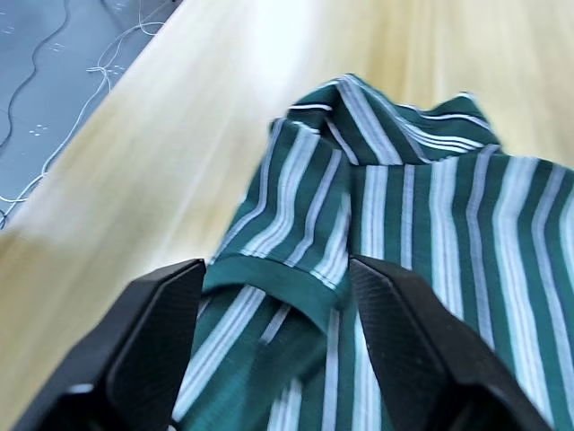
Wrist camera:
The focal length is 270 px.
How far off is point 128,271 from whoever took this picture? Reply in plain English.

Depth: 15.5 cm.

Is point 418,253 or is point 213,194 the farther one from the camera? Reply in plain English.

That would be point 213,194.

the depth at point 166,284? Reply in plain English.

Around 7.1 cm.

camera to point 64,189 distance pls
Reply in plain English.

Looks like 18.2 cm.

